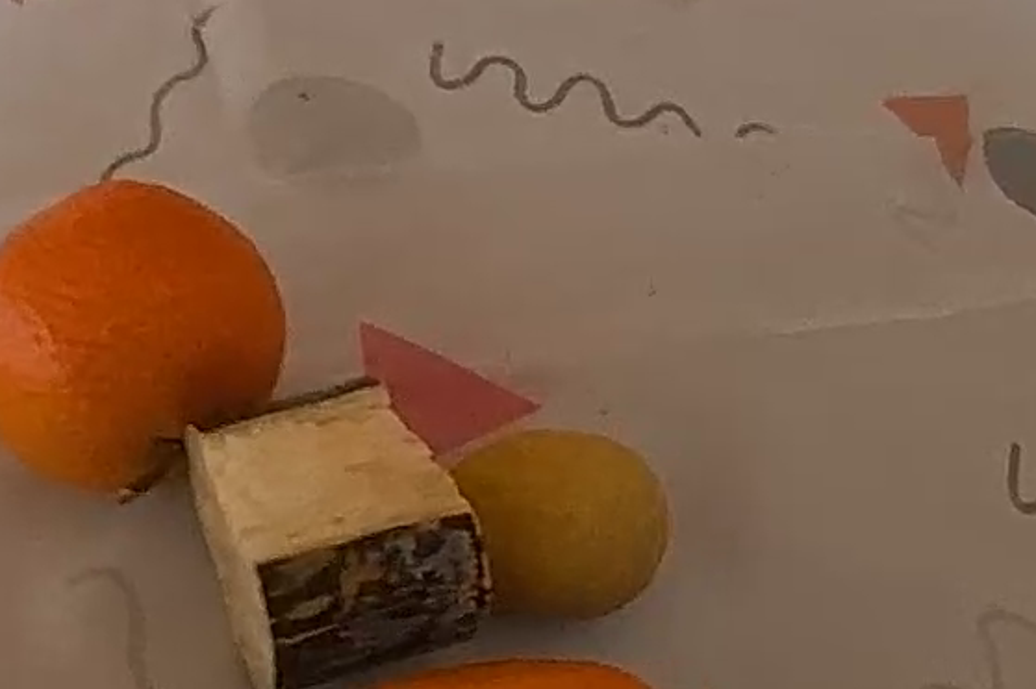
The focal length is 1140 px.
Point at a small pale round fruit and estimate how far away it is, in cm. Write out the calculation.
Location: (573, 517)
Endpoints: (541, 430), (600, 616)
Size in pixels = √((600 − 541)² + (616 − 430)²) = 195 px
Actual size ≈ 2.3 cm
Distance from the camera = focal length × actual size ÷ size in pixels = 1140 × 2.3 ÷ 195 = 13.4 cm
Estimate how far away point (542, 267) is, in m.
0.178
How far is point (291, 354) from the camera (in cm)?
16.2
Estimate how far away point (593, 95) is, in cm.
20.4
